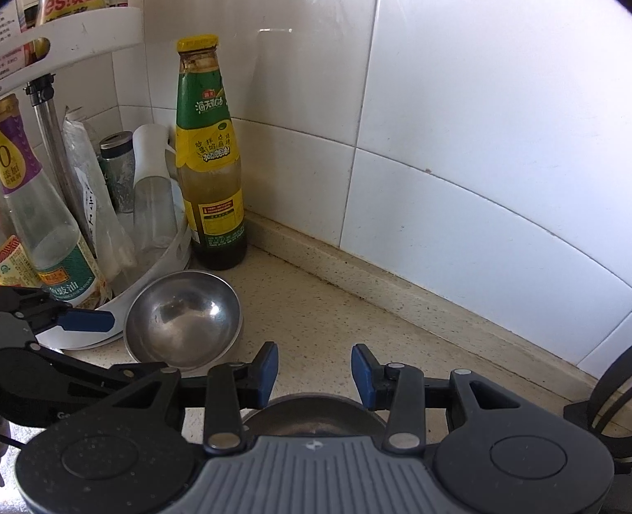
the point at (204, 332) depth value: 27.1 cm
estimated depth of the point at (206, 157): 27.0 cm
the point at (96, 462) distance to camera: 3.8 cm
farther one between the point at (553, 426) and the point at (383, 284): the point at (383, 284)
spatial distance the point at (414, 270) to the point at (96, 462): 31.7 cm
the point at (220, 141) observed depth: 26.9 cm
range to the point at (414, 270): 31.6 cm
